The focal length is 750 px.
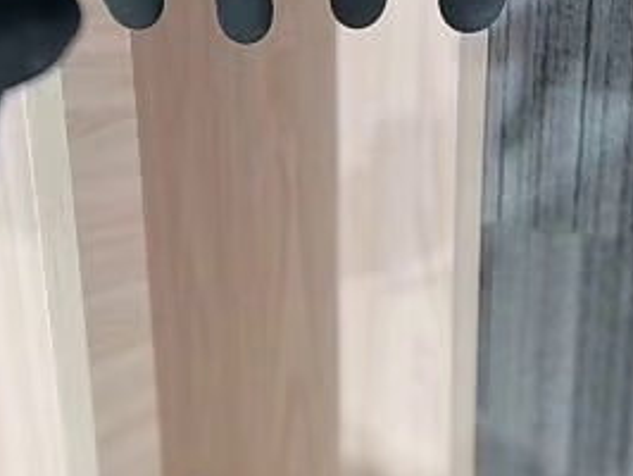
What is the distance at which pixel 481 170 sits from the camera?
0.692 m

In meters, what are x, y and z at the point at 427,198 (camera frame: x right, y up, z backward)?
(0.092, 0.035, -0.645)

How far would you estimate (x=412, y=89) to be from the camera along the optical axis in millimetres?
629

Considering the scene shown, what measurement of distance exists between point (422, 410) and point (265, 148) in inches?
10.75

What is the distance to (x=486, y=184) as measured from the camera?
0.694 m

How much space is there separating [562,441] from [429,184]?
27.0 centimetres

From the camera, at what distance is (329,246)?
27.06 inches

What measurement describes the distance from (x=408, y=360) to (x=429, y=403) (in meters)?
0.041

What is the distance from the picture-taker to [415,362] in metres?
0.685

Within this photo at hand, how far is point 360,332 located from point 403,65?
241mm

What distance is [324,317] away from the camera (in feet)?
2.322

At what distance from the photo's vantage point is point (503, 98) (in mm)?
671

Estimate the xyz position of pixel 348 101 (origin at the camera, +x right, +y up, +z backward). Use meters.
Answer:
(0.028, 0.119, -0.648)

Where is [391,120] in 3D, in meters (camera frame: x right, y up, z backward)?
(0.063, 0.101, -0.640)

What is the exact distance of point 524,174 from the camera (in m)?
0.678

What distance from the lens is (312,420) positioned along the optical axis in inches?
29.14

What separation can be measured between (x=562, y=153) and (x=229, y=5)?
540 millimetres

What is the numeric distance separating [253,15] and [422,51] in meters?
0.469
